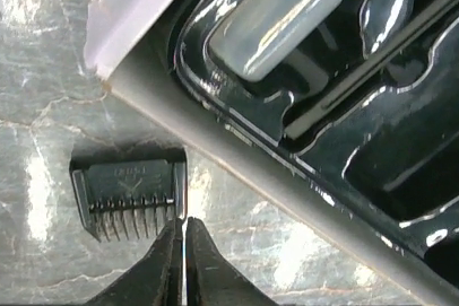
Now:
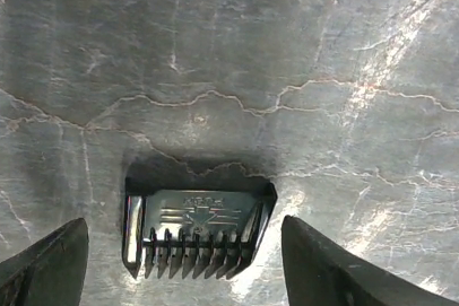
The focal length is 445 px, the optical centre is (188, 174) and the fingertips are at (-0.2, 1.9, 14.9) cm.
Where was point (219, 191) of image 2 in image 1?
[140, 161]
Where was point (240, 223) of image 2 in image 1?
[162, 184]
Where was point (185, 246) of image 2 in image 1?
[124, 209]
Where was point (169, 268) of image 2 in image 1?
[124, 230]
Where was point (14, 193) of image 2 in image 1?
out of view
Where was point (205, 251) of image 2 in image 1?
[139, 211]
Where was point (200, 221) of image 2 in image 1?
[131, 186]
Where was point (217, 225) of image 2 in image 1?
[145, 188]
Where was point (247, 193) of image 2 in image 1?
[162, 160]
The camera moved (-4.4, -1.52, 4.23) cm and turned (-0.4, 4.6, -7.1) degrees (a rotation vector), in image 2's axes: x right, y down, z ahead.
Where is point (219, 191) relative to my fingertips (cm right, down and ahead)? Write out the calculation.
In image 1: (140, 161)
Lens distortion: small
Without the rotation = (140, 161) rotated by (0.4, -4.6, 7.1) degrees = (106, 150)
Parallax in x = 106 - 219 = -113 px
Pixels from centre = 106 - 188 = -82 px
Depth = (focal length * move right - pixels from centre * move ahead) / parallax = (445 * (-4.4) - (-82) * 4.23) / (-113) = (-1958 - (-346.86)) / (-113) = -1611.14 / (-113) = 14.3 cm
Right of the camera = (x - centre x) * depth / focal length = (219 - 188) * 14.3 / 445 = 1.0 cm
Down from the camera = (y - centre y) * depth / focal length = (191 - 174) * 14.3 / 445 = 0.5 cm
Offset = (right, down, depth) - fingertips = (1.0, 0.5, 14.3) - (-0.2, 1.9, 14.9) = (1.2, -1.4, -0.6) cm
Is that point where the fingertips would close? maybe
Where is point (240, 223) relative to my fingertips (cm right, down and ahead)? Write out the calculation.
In image 1: (162, 184)
Lens distortion: small
Without the rotation = (162, 184) rotated by (0.4, -4.6, 7.1) degrees = (125, 175)
Parallax in x = 125 - 240 = -115 px
Pixels from centre = 125 - 188 = -63 px
Depth = (focal length * move right - pixels from centre * move ahead) / parallax = (445 * (-4.4) - (-63) * 4.23) / (-115) = (-1958 - (-266.49)) / (-115) = -1691.51 / (-115) = 14.7 cm
Right of the camera = (x - centre x) * depth / focal length = (240 - 188) * 14.7 / 445 = 1.7 cm
Down from the camera = (y - centre y) * depth / focal length = (223 - 174) * 14.7 / 445 = 1.6 cm
Offset = (right, down, depth) - fingertips = (1.7, 1.6, 14.7) - (-0.2, 1.9, 14.9) = (1.9, -0.3, -0.2) cm
Is that point where the fingertips would close? yes
